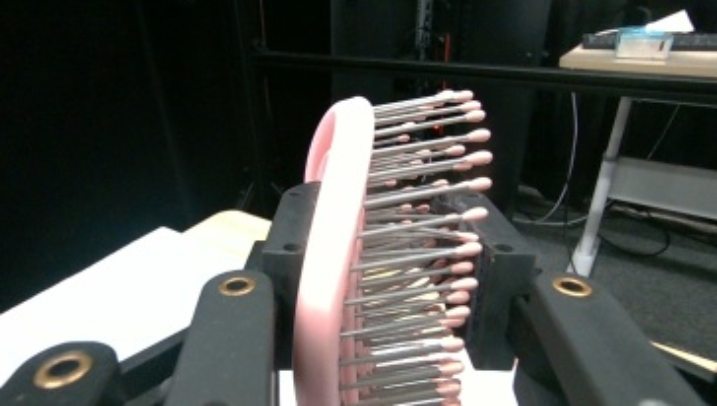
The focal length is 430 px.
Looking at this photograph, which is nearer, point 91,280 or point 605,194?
point 91,280

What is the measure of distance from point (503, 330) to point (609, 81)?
913mm

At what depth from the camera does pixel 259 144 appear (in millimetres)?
1451

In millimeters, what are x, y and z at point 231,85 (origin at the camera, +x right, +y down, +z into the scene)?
(-413, -380, 1380)

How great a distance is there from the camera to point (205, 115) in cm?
136.8

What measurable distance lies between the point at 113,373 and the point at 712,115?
1.648 meters

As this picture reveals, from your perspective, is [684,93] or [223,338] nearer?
[223,338]

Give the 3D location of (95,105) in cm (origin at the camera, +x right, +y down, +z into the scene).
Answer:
(-66.3, -24.6, 105.6)

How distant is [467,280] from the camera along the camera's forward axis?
85 mm

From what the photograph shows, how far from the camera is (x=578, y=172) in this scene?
59.05 inches

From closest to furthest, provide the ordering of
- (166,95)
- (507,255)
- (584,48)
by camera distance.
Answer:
(507,255) < (584,48) < (166,95)

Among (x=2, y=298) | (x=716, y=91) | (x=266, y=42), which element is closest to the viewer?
(x=716, y=91)

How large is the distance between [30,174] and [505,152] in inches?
56.55

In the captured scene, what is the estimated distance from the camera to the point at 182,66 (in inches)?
49.29

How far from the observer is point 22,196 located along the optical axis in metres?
0.951

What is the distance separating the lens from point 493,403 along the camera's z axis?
28.6 centimetres

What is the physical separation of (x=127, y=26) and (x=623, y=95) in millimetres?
1155

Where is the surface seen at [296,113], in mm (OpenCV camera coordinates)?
(-207, -297, 1419)

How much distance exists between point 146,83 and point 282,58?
38.4 cm

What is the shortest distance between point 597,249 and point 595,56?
2.905ft

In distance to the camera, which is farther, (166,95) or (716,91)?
(166,95)

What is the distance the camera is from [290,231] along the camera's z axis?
3.45 inches

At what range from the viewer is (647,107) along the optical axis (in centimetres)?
135.5
